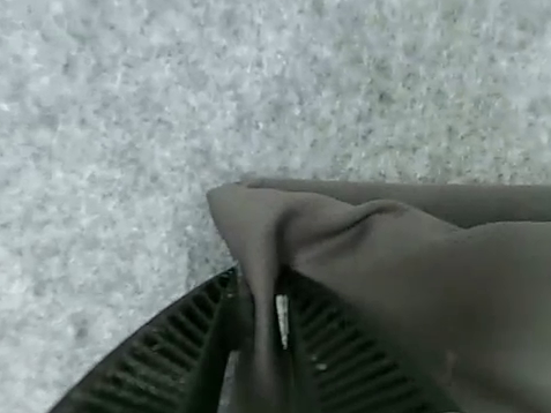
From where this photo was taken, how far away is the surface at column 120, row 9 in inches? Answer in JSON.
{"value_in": 4.2}
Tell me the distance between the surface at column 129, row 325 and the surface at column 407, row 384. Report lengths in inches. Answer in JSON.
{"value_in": 2.5}
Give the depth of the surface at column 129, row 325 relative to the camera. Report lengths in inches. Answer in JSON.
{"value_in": 4.7}
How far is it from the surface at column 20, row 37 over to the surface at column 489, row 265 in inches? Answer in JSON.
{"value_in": 4.6}
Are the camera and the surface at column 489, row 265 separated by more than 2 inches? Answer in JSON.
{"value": true}
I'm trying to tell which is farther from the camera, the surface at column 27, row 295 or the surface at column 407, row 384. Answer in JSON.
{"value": "surface at column 27, row 295"}
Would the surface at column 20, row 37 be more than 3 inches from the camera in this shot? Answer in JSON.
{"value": true}
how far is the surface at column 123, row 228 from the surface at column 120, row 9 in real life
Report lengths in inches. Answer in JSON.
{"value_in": 1.8}
